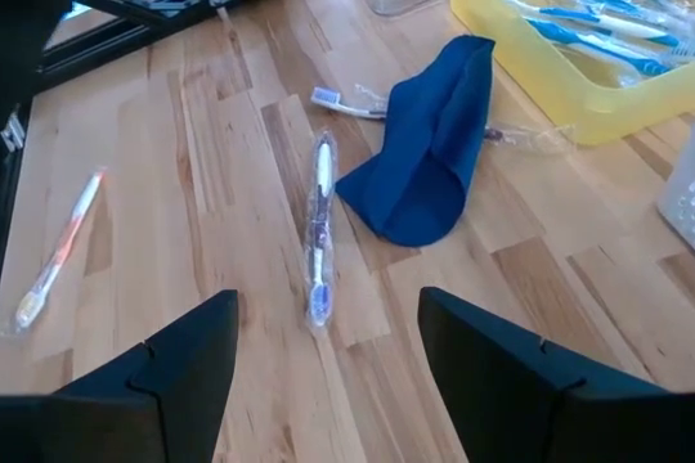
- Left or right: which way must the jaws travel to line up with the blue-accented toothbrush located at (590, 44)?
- right
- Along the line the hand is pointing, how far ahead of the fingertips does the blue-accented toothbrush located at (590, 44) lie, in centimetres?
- About 27.7 cm along the axis.
